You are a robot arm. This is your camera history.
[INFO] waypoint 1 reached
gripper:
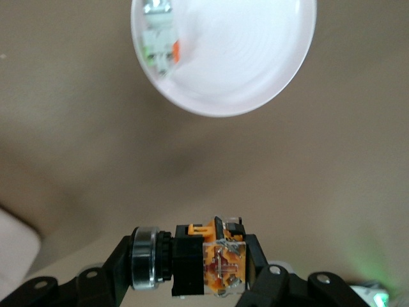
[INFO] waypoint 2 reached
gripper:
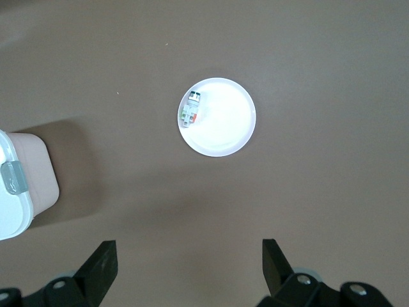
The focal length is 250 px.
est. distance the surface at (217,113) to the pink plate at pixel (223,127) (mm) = 39
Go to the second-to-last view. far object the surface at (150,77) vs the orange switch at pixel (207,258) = surface at (150,77)
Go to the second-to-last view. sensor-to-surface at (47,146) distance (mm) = 348
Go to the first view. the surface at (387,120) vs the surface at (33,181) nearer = surface at (387,120)
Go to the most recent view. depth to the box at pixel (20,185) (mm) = 488
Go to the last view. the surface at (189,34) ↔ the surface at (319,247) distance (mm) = 615
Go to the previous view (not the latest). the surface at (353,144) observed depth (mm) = 344
